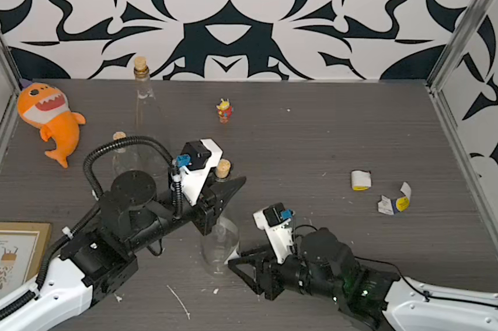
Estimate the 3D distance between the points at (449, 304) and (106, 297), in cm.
42.7
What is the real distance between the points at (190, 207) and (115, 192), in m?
0.123
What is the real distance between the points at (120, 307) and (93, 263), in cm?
35.1
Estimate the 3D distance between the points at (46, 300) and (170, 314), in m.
0.403
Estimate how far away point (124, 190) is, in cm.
54.9
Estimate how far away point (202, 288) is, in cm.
87.6
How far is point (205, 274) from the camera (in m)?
0.889
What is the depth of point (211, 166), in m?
0.601
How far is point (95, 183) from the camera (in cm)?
52.6
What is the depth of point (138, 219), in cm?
55.5
